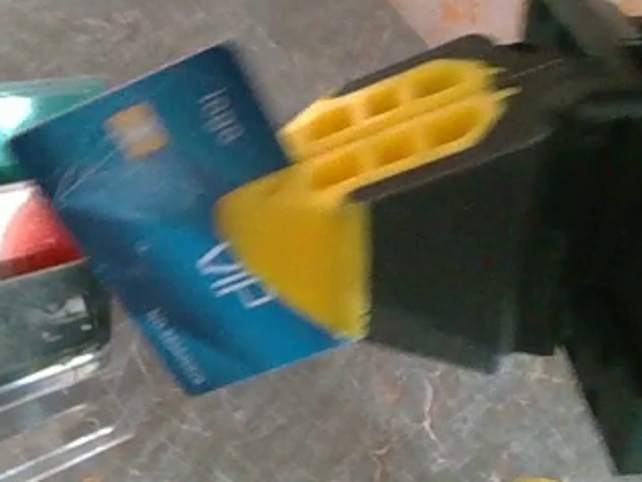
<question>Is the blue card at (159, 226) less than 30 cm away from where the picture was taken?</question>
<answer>yes</answer>
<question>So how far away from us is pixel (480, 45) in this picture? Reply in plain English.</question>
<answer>In this image, the depth of pixel (480, 45) is roughly 17.9 cm.</answer>
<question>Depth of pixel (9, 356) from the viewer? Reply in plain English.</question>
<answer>The depth of pixel (9, 356) is 29.7 cm.</answer>
